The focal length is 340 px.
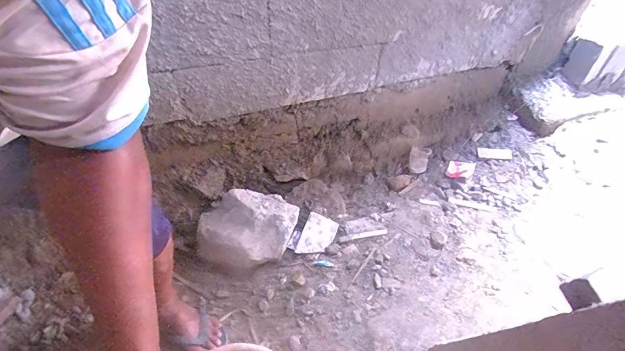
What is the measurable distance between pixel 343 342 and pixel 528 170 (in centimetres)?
93.6

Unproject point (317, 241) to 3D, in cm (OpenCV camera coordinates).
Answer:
(1.5, 20.9, 109.1)

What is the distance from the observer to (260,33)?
92.6cm

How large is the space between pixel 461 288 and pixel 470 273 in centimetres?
5.9

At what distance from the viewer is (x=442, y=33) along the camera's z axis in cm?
113.0

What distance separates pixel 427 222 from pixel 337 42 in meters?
0.648

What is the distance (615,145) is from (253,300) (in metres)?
1.436

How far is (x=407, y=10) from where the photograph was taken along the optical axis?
1.042 metres

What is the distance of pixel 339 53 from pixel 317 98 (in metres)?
0.158

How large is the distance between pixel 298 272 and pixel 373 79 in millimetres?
674

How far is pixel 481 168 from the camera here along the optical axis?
4.311 feet

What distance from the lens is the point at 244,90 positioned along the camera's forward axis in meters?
1.035

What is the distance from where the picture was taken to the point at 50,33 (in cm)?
19.6

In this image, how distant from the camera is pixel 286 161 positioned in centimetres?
121.4

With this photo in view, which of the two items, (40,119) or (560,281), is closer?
(40,119)

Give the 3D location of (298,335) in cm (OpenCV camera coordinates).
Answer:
(-3.5, 41.7, 90.0)

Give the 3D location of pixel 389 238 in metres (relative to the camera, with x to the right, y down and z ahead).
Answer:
(0.249, 0.204, 1.110)

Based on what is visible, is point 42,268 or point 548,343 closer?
point 548,343

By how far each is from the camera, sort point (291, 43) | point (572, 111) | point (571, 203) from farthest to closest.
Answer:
1. point (572, 111)
2. point (571, 203)
3. point (291, 43)

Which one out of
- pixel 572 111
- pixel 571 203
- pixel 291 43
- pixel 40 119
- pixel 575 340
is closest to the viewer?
pixel 40 119

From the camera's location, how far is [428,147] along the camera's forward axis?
129.8 centimetres

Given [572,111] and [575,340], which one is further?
[572,111]

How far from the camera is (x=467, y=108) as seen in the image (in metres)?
1.377
